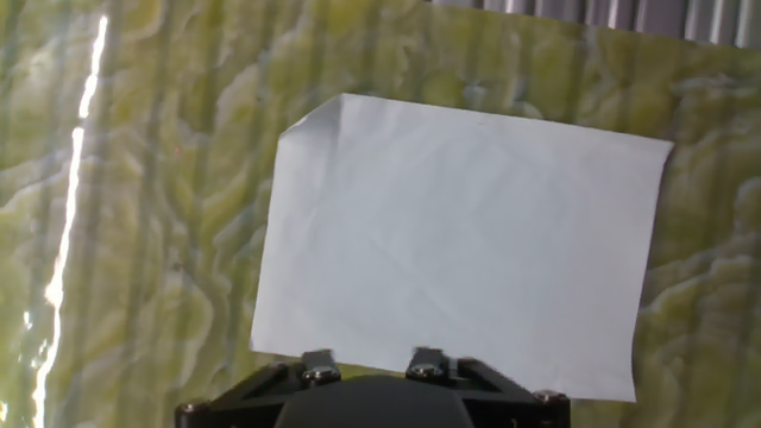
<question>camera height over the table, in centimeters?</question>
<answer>41.5 cm</answer>
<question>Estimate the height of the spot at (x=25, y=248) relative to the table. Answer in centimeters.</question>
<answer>0.0 cm</answer>
